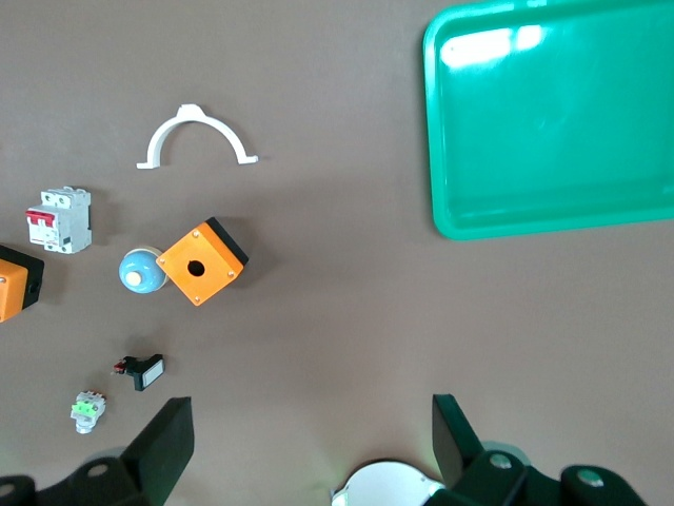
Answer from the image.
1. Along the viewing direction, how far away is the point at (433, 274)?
Approx. 55.8 centimeters
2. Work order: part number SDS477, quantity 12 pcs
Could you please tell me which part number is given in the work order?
The part number is SDS477.
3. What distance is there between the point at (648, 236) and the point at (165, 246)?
Approx. 64.5 centimeters
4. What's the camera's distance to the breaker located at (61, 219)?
Approx. 49.2 centimeters
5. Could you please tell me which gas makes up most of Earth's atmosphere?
Nitrogen
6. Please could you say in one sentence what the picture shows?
The picture shows a view from above of a green tray and assorted small parts on a flat surface, with dark gripper fingers at the bottom.
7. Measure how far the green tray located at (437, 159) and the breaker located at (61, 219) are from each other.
Approx. 46.0 centimeters
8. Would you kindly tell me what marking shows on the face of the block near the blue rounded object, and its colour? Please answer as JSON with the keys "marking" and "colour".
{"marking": "round spot in the centre", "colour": "black"}
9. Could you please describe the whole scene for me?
Several small parts are spread over a plain grey-brown surface, including a white arched piece, a white device with a red switch, a blue rounded object and two orange-and-black blocks. A shiny green tray sits at the upper right. Dark gripper fingers reach in from the bottom edge, with a white rounded object between them.
